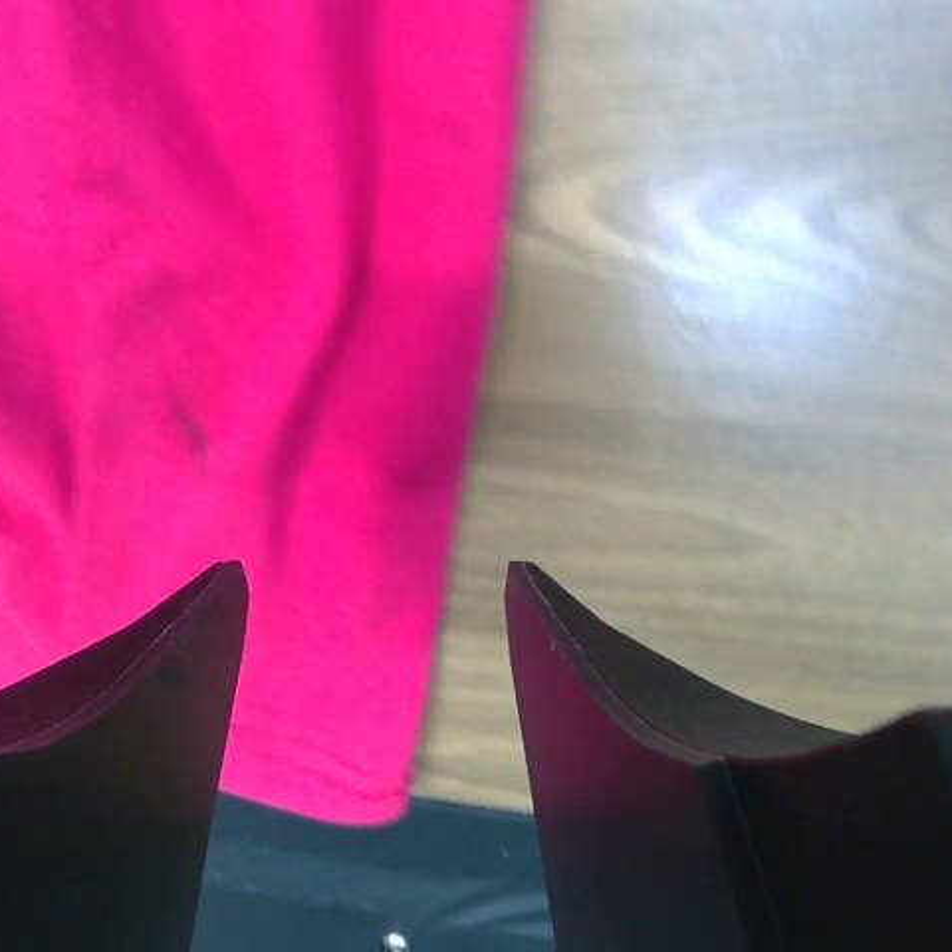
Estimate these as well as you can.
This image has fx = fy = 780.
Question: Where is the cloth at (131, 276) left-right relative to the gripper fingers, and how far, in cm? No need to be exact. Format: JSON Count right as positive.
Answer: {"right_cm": -5}

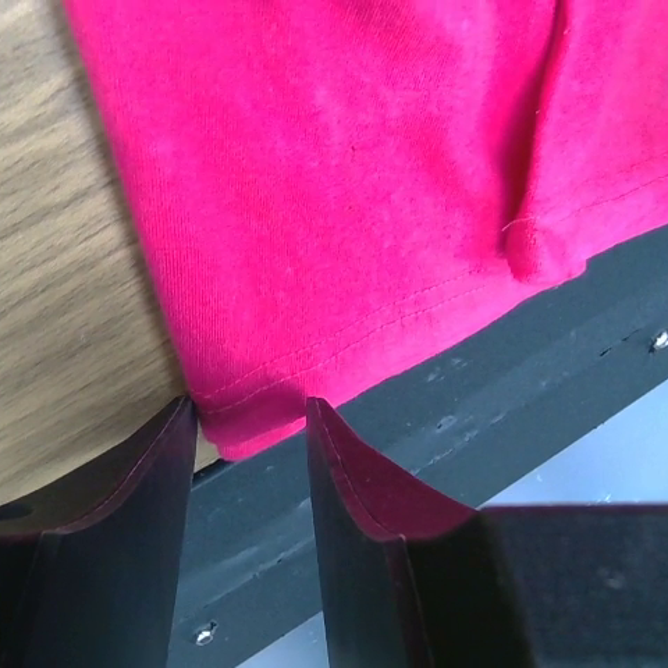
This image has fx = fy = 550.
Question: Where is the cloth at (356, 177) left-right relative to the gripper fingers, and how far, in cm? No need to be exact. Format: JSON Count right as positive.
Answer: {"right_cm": 3}

